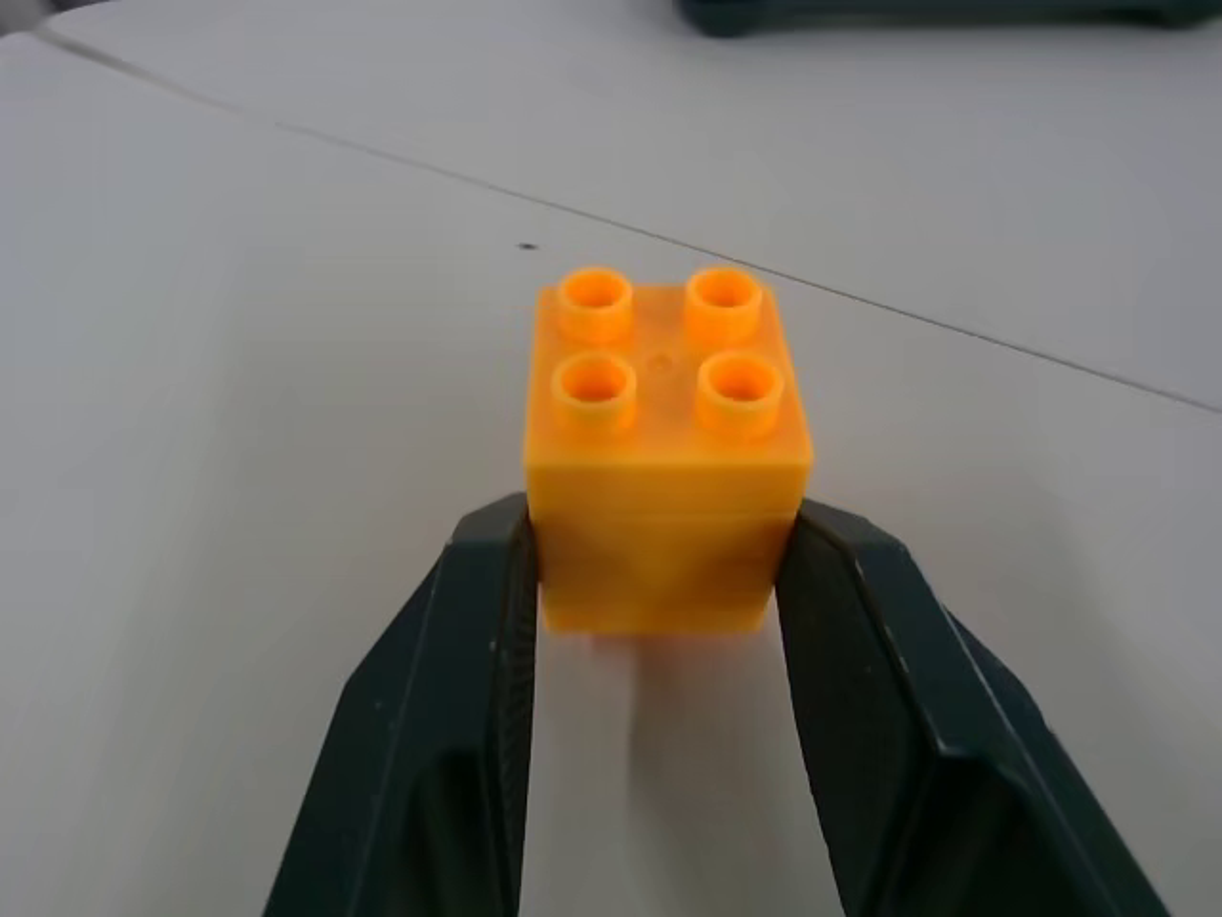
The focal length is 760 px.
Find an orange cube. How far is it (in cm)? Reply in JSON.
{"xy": [665, 411], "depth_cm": 8.5}
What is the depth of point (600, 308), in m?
0.10
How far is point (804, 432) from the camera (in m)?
0.08
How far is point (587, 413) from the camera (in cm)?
8.0
